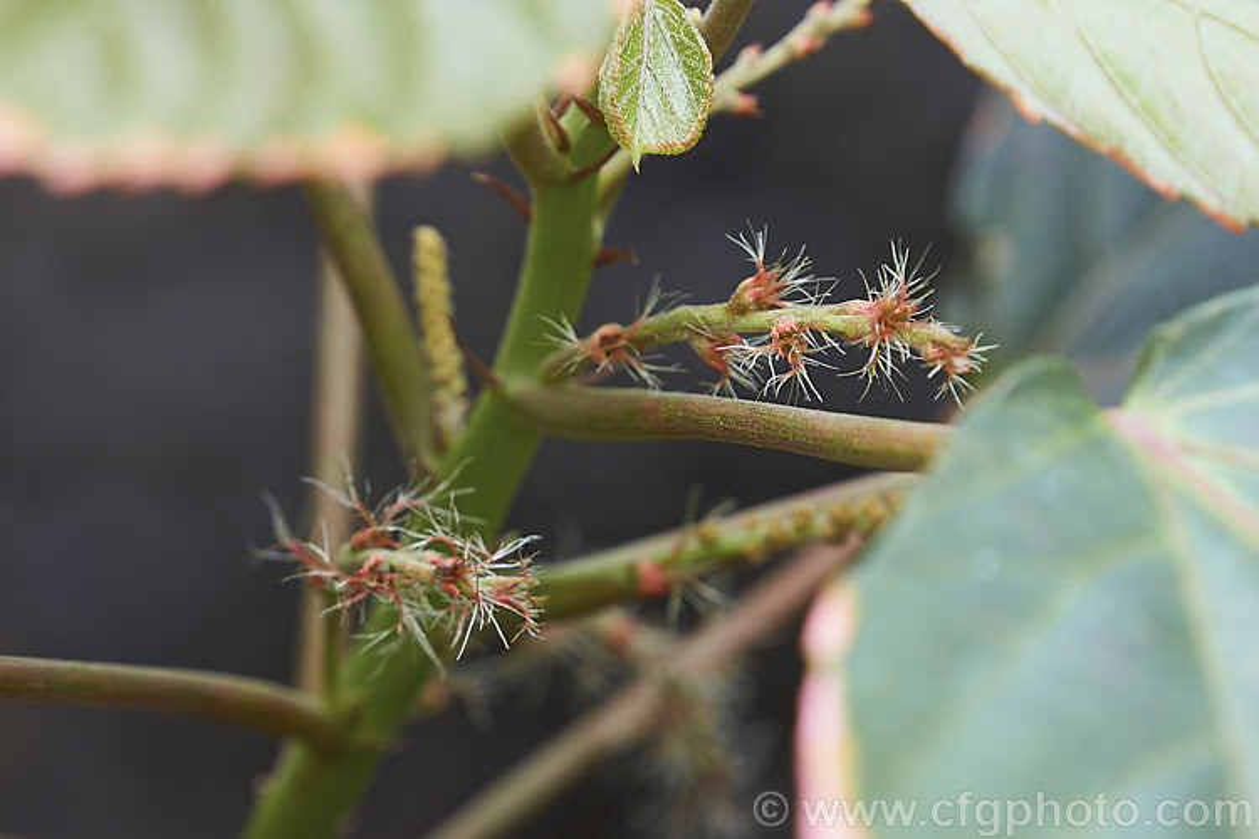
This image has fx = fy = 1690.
Q1. Let me check the distance from the bristly red flower at (420, 569) to the catkin at (440, 331).
A1. 4 centimeters.

Q2. depth from camera for the catkin at (440, 331)
A2. 23 centimeters.

Q3. Tell me if the spot at (502, 52) is nearer to the camera than 6 centimeters. Yes or no?
A3. No.

Q4. What depth does the camera see the bristly red flower at (420, 569) at?
A4. 20 centimeters.

Q5. Work out which of the spot at (872, 314) and the spot at (417, 91) is closer to the camera.
A5. The spot at (417, 91).

Q6. How far is the spot at (417, 91) to the spot at (996, 39)?
A6. 7 centimeters.

